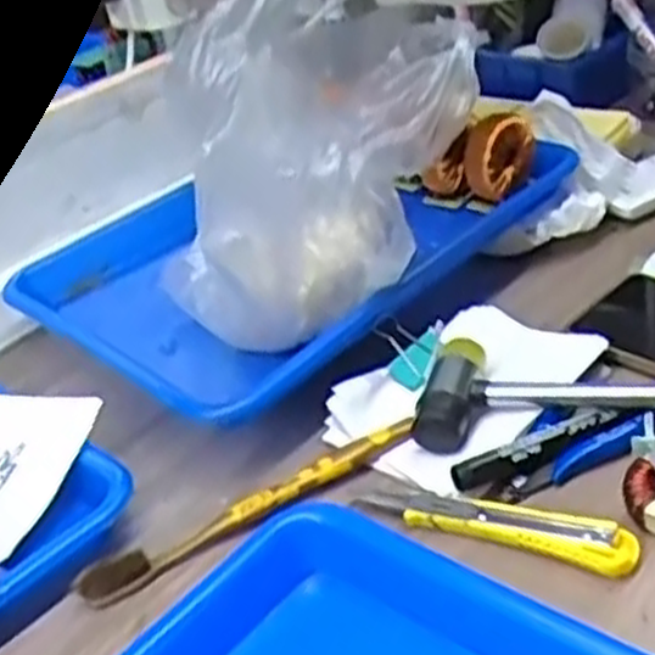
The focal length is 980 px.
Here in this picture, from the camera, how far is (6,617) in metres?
0.46

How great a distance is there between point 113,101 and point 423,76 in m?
0.31

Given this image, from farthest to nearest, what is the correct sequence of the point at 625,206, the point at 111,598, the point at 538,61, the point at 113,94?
the point at 538,61
the point at 113,94
the point at 625,206
the point at 111,598

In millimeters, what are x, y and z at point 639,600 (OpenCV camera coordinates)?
(132, 116, 409)

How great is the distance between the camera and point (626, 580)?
0.42m

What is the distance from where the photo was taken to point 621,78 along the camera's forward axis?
77.4 centimetres

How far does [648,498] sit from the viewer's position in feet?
1.42

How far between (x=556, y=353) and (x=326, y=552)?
192 millimetres

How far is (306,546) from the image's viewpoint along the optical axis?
446 millimetres

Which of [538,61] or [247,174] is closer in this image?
[247,174]

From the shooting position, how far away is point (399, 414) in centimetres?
54.2

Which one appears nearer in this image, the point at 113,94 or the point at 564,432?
the point at 564,432

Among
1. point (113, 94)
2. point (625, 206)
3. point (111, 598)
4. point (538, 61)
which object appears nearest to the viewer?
point (111, 598)

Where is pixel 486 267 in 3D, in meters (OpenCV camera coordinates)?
(0.108, -0.041, 0.659)

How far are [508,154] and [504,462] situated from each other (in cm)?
26.1

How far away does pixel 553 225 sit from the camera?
619 millimetres

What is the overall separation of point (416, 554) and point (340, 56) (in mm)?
375

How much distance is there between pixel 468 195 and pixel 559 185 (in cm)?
6.1

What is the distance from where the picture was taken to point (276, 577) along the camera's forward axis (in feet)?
1.45

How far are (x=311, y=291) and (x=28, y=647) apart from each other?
0.22 meters

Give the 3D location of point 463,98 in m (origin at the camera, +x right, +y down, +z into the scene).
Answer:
(0.071, -0.121, 0.508)

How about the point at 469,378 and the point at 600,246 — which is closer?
the point at 469,378

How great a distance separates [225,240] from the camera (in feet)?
1.62
